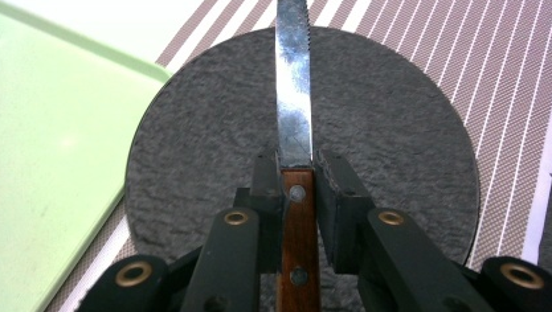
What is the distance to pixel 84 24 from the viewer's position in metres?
0.257

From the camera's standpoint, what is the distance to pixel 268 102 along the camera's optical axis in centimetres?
20.2

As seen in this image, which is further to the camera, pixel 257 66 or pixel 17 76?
pixel 17 76

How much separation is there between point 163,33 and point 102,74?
0.061 metres

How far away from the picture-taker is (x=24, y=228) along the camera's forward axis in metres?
0.188

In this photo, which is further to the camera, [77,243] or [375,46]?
[375,46]

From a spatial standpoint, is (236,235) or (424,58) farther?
(424,58)

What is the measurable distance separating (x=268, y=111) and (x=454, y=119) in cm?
11.9

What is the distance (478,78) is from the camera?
0.714 ft

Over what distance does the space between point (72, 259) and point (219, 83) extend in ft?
0.468

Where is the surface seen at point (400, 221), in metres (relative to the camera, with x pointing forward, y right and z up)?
(0.069, 0.030, -0.016)

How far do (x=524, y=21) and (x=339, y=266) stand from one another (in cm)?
28.2

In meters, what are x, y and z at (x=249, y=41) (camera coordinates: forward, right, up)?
(0.211, -0.019, 0.084)

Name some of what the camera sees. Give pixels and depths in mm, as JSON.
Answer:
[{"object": "dark plate", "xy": [212, 130], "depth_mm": 193}, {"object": "knife", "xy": [293, 97], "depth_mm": 99}]

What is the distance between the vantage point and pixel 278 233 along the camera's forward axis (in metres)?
0.074

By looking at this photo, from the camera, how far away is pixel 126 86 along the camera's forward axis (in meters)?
0.223

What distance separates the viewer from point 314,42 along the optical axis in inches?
8.26

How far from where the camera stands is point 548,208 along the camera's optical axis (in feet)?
0.592
